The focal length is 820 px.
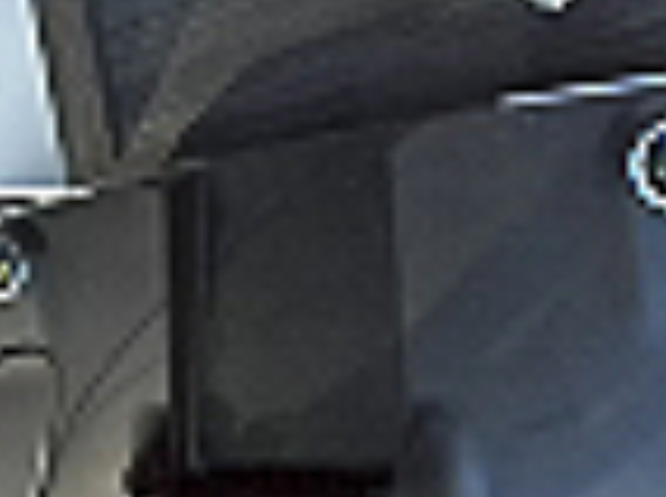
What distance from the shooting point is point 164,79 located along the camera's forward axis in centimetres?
94.8

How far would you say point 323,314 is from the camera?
60.4 cm

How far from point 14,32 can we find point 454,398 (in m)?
0.712

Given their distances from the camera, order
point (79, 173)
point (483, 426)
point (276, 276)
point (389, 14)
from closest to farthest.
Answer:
point (483, 426) < point (276, 276) < point (389, 14) < point (79, 173)

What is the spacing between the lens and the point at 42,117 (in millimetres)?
969

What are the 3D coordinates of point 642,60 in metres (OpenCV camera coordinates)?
(0.262, -0.161, 0.738)

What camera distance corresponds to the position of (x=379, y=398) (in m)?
0.575

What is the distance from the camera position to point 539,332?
50.7 cm

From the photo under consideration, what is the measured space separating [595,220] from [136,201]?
34.8 cm

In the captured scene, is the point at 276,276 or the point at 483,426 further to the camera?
the point at 276,276

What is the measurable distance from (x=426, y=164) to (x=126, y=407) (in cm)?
29.9

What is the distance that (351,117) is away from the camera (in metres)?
0.853

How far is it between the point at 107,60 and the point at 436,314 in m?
0.626

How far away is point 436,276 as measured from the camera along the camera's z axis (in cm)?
53.7

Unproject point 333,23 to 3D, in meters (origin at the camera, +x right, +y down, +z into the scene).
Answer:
(-0.001, -0.235, 0.856)

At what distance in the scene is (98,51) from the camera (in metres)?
0.989

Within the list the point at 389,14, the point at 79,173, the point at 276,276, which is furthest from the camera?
the point at 79,173

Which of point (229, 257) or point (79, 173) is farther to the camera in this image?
point (79, 173)

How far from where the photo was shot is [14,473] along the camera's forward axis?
68.1cm

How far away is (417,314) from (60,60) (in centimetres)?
68.5

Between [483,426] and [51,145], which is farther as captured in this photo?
[51,145]

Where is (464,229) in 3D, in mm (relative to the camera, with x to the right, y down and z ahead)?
(81, -12, 533)

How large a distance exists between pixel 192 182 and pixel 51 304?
163 mm
